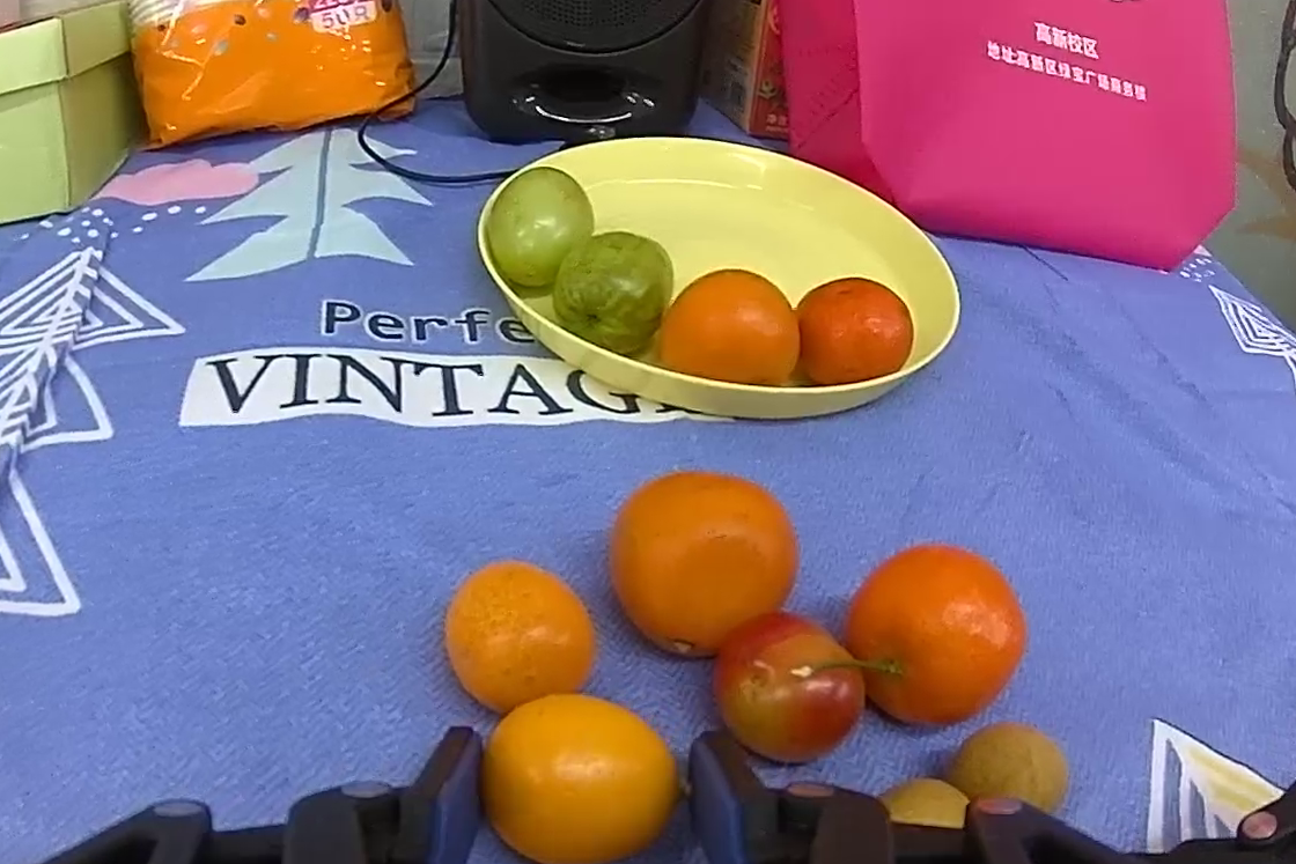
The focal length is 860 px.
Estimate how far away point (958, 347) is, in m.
0.312
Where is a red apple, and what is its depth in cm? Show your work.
Pixel: (788, 688)
Endpoints: (731, 634), (839, 742)
Size in pixels = √((839 − 731)² + (742 − 634)²) = 153 px
Actual size ≈ 3.2 cm
Depth = focal length × actual size / size in pixels = 860 × 3.2 / 153 = 18.0 cm
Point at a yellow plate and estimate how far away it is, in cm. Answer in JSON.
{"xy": [770, 213], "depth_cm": 36.7}
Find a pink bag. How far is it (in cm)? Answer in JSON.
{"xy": [1007, 15], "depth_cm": 33.8}
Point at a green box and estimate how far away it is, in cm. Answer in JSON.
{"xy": [10, 125], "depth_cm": 29.2}
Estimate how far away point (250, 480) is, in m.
0.222
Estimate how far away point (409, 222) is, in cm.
33.4
